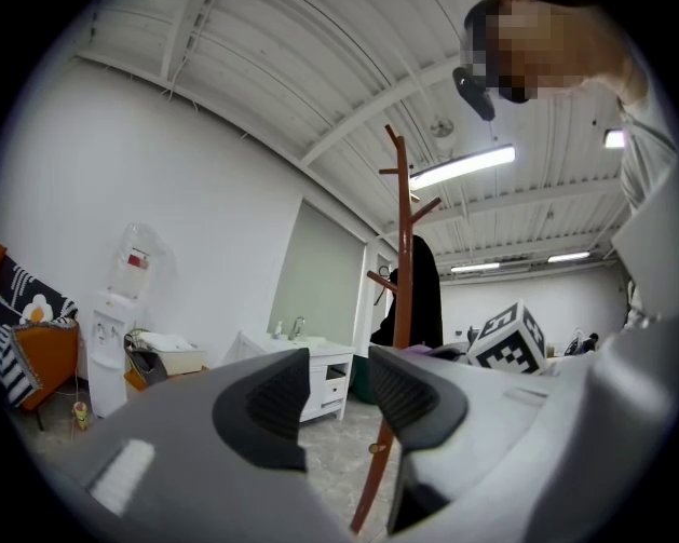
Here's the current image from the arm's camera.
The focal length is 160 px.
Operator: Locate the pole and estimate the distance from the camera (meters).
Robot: (403, 256), 0.34 m
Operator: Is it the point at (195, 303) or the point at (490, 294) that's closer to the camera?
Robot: the point at (195, 303)
